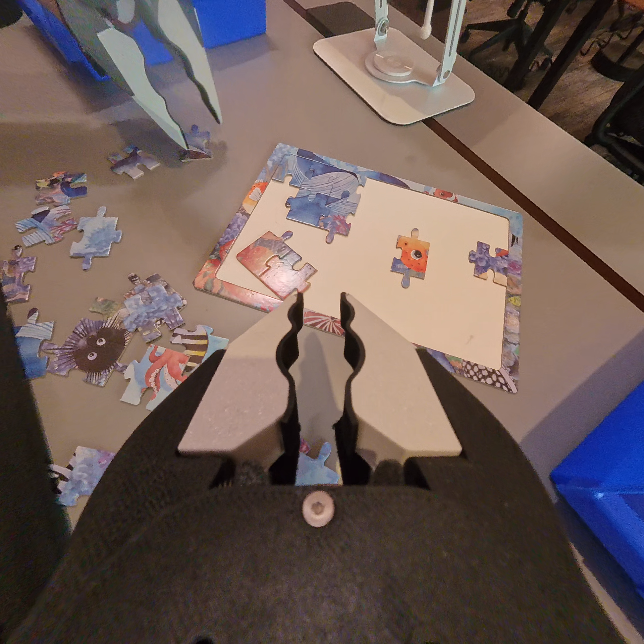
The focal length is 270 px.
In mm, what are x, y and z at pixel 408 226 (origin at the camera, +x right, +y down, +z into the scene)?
(95, -105, 296)

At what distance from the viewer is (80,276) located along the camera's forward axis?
0.245m

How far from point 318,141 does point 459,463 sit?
0.383m

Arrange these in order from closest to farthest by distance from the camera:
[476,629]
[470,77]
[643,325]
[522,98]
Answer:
[476,629] → [643,325] → [470,77] → [522,98]

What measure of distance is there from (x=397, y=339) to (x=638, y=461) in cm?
18.3

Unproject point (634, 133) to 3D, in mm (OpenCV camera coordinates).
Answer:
(1044, -631, 904)

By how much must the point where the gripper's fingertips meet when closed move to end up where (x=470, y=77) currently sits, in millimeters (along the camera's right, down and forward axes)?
(233, -371, 274)

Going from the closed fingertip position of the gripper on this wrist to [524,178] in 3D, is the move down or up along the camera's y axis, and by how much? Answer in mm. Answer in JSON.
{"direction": "up", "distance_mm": 166}

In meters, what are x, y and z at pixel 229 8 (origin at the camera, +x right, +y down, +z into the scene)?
(-0.129, -0.437, 0.377)

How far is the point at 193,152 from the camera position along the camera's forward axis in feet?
1.036

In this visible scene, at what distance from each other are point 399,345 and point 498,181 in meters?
0.357

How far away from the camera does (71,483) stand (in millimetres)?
183

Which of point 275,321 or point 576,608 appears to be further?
point 275,321

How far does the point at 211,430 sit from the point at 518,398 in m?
0.256

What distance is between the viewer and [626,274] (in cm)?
29.1

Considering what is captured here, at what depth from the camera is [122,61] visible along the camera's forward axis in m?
0.229

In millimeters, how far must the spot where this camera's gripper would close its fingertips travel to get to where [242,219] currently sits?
181

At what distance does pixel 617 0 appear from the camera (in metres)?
2.375

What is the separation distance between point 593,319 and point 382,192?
250 mm

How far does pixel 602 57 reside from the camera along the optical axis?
6.696 ft

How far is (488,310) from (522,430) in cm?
10.8

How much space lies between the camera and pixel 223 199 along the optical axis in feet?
0.958

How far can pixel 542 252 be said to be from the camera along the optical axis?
0.295 m

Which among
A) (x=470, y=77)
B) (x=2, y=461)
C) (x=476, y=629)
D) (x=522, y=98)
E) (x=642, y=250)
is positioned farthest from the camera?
(x=522, y=98)

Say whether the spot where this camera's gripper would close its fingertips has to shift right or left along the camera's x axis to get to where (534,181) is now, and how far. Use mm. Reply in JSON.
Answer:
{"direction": "right", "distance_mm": 266}

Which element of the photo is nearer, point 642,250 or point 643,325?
point 643,325

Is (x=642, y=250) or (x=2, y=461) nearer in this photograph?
(x=2, y=461)
